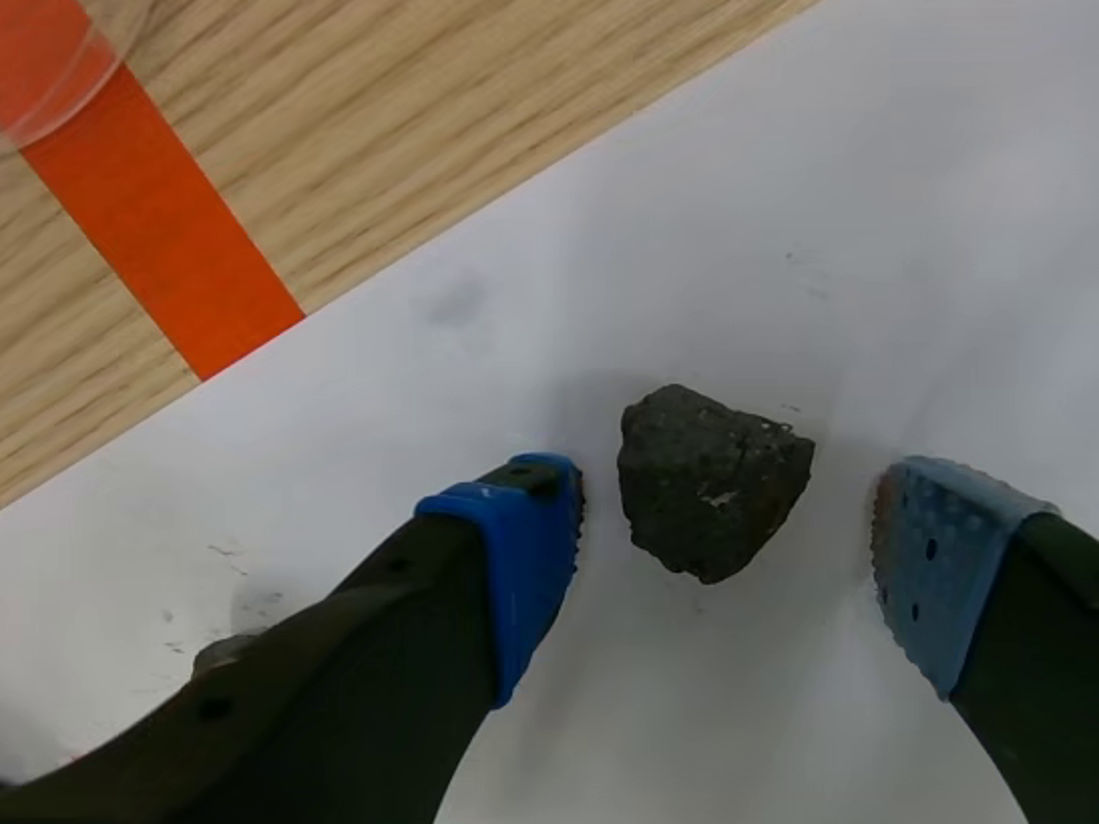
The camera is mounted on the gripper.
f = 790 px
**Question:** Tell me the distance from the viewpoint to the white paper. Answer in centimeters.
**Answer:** Roughly 10 centimeters.

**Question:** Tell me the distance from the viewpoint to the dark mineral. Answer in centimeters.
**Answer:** Roughly 10 centimeters.

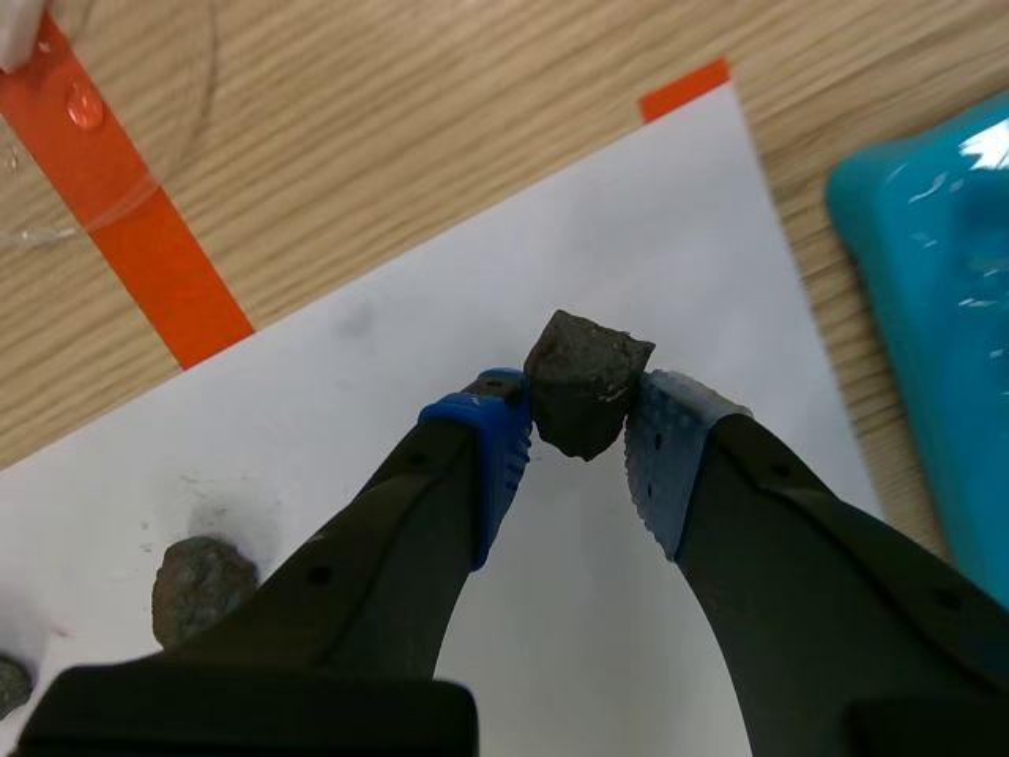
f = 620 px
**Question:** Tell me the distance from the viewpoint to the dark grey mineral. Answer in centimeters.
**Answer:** Roughly 13 centimeters.

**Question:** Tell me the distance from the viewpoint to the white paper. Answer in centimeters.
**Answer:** Roughly 14 centimeters.

